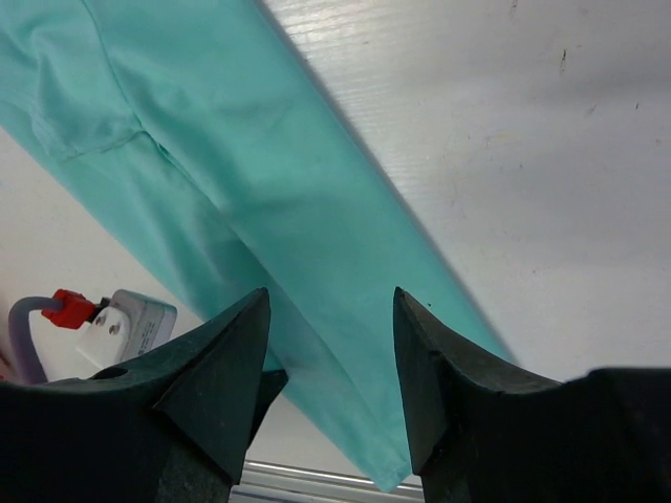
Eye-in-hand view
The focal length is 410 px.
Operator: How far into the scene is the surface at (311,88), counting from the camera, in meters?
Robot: 0.242 m
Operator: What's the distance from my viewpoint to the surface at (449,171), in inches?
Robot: 9.6 in
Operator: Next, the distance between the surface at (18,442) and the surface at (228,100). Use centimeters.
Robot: 25.0 cm
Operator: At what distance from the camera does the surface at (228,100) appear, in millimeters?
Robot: 260 mm
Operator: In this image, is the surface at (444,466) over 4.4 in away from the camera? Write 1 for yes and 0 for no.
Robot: 0
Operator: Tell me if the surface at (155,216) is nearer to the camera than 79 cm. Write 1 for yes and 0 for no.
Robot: 1
